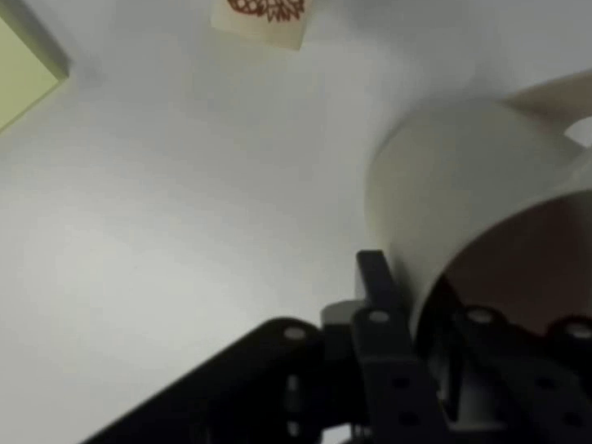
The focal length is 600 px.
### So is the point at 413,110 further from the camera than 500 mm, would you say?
No.

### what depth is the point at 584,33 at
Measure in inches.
8.7

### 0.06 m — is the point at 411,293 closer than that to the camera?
No.

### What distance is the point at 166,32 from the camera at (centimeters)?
21.9

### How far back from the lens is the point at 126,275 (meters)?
0.260

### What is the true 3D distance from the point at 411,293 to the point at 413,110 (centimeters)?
10.6

